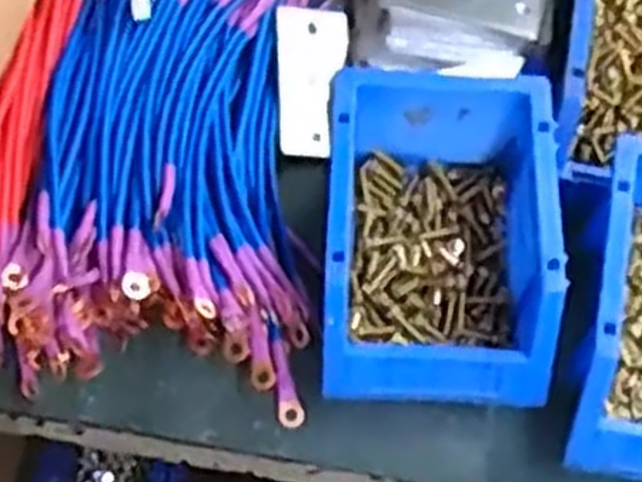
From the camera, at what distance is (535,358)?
0.469 m

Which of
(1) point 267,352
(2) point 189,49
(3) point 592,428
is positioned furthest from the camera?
(2) point 189,49

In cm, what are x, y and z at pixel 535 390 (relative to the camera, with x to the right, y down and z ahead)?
(10.1, 7.0, 47.3)

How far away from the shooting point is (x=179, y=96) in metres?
0.542

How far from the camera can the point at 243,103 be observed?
553 millimetres

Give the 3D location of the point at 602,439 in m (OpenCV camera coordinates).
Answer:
(0.127, 0.089, 0.453)

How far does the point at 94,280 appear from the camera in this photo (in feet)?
1.624

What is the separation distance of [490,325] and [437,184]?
8.8 cm

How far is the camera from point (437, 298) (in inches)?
20.27

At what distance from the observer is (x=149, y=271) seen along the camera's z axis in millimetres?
488

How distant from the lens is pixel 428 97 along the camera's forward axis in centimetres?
51.4

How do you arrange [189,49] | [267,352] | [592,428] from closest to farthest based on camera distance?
[592,428], [267,352], [189,49]

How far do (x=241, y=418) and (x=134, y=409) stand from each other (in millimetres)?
51

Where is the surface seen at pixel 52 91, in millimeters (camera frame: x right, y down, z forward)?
(-141, -78, 550)

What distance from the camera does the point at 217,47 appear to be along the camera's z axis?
22.15 inches

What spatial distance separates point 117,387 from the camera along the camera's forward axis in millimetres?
499

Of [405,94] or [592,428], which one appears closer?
[592,428]

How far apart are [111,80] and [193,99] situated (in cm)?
4.5

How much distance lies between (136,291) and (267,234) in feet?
0.254

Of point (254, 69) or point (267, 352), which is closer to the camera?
point (267, 352)

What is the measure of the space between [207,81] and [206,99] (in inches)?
0.42

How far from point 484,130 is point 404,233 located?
0.221ft
